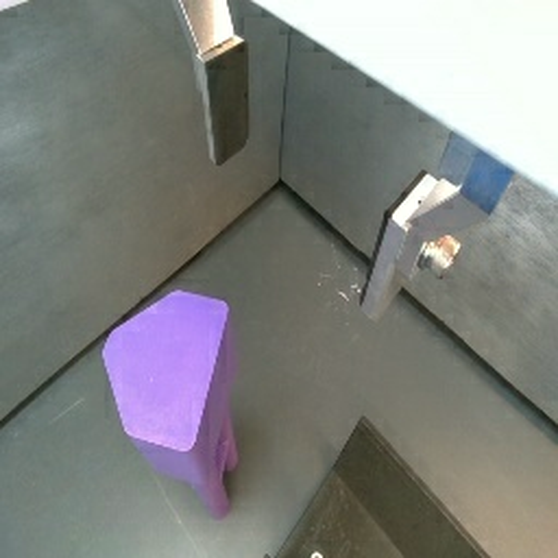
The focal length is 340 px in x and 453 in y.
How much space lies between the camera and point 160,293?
34.3 centimetres

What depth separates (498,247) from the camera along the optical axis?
29.3cm

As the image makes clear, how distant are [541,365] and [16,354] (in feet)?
1.425

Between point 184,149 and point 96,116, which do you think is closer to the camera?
point 96,116

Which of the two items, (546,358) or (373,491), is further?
(546,358)

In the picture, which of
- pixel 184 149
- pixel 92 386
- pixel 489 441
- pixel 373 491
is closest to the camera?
pixel 373 491

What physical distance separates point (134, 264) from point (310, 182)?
0.200 m

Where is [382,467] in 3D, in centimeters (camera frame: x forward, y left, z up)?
(24.0, -7.8, -9.9)

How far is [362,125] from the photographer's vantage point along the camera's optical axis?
0.344 m

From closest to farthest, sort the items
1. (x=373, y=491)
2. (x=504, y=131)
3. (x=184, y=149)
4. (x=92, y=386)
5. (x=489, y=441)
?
(x=504, y=131), (x=373, y=491), (x=489, y=441), (x=92, y=386), (x=184, y=149)

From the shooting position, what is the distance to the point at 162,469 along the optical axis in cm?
15.4

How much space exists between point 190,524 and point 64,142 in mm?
257

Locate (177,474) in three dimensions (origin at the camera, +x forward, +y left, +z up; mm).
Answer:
(153, 43, -65)

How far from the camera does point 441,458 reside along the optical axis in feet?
0.888

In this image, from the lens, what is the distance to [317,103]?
0.374 m

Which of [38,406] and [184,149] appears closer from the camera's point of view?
[38,406]

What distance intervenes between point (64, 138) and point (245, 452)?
25.2 centimetres

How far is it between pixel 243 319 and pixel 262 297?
0.027 metres

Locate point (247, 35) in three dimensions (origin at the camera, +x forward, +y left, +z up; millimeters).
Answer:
(358, 26, 195)

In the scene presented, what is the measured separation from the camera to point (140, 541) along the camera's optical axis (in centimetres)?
24.4

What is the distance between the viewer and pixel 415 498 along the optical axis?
22.8 centimetres

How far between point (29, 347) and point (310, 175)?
299 millimetres

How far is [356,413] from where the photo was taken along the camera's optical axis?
28.8 cm
